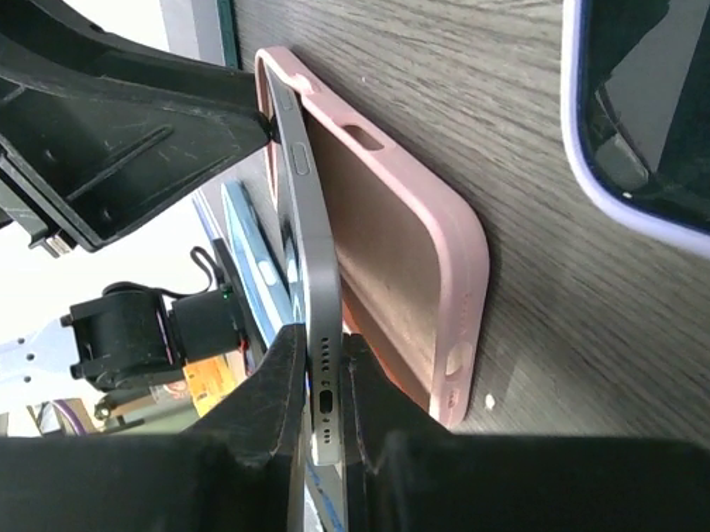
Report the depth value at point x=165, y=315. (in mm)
The depth is 495 mm.
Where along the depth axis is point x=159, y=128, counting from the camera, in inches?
8.0 in or so.
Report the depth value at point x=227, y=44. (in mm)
Roughly 288 mm.
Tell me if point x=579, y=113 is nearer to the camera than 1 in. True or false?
False.
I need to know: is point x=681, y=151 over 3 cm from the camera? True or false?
True.
